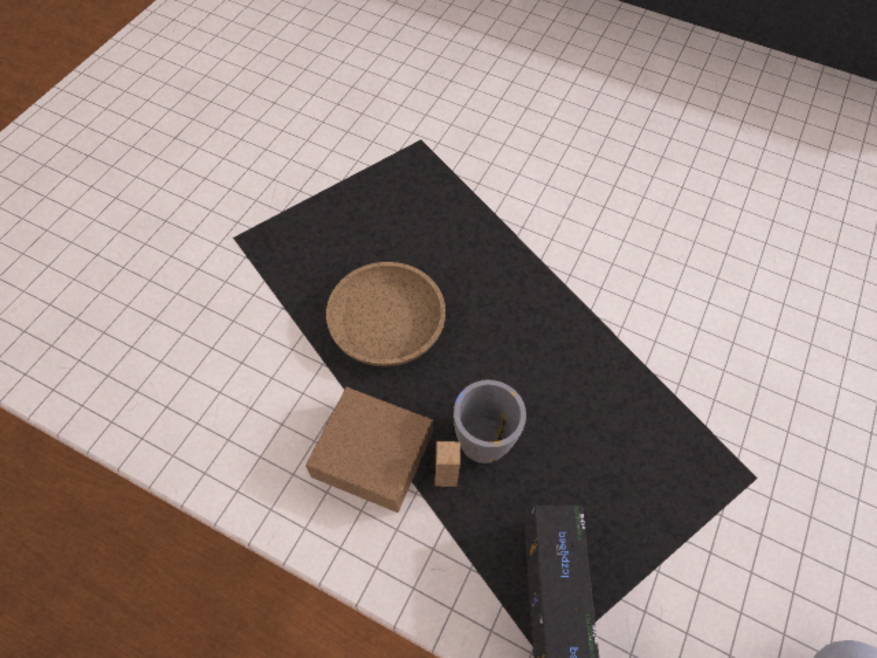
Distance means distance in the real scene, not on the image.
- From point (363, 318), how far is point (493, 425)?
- 15 centimeters
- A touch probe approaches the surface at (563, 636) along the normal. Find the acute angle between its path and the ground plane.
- 90 degrees
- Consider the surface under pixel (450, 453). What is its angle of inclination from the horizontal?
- 0 degrees
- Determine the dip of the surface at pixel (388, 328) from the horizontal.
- 0 degrees
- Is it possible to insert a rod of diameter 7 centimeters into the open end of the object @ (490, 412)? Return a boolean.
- false
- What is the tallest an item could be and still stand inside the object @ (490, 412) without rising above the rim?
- 5 centimeters
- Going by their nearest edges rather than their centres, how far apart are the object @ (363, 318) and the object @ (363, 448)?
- 3 centimeters
